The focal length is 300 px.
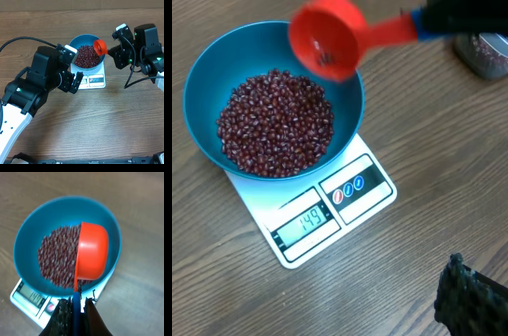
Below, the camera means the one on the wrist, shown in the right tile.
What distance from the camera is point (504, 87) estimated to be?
439mm

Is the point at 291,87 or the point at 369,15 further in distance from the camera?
the point at 369,15

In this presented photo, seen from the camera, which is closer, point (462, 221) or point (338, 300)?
point (338, 300)

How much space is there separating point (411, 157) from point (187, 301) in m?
0.303

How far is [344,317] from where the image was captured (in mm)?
317

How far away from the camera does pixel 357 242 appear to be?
34.4cm

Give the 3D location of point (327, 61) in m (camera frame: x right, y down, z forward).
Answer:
(-0.011, -0.092, 0.262)

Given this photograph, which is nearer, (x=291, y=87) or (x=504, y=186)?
(x=291, y=87)

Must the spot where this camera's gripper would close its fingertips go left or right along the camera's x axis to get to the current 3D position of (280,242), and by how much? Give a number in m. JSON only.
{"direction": "left", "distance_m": 0.049}

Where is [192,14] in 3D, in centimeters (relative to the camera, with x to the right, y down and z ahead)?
(-21.5, -22.5, 41.6)

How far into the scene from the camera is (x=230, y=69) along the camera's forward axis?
0.317 metres

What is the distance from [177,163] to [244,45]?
0.525ft

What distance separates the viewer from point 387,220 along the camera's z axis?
357mm

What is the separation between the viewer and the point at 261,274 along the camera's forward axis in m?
0.318

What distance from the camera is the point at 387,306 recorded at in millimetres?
327

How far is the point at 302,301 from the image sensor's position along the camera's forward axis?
316 mm

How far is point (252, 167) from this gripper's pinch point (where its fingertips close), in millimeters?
223

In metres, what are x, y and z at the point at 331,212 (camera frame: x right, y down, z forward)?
(-0.010, 0.048, 0.333)

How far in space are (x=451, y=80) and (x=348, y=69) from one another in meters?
0.231

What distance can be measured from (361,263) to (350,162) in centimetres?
11.2

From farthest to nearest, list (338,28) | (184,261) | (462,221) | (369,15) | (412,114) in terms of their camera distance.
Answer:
(369,15) > (412,114) > (462,221) > (184,261) > (338,28)

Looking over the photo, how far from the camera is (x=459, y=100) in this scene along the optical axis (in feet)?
1.387

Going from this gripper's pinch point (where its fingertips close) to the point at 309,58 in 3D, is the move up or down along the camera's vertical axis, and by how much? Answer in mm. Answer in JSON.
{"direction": "up", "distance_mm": 130}

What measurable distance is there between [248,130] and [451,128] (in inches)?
10.10

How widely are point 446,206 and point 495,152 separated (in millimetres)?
100

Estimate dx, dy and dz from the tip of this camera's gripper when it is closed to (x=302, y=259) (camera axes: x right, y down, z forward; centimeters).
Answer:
(-2.6, 6.3, 22.2)

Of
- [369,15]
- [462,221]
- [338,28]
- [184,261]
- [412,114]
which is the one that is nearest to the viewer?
[338,28]
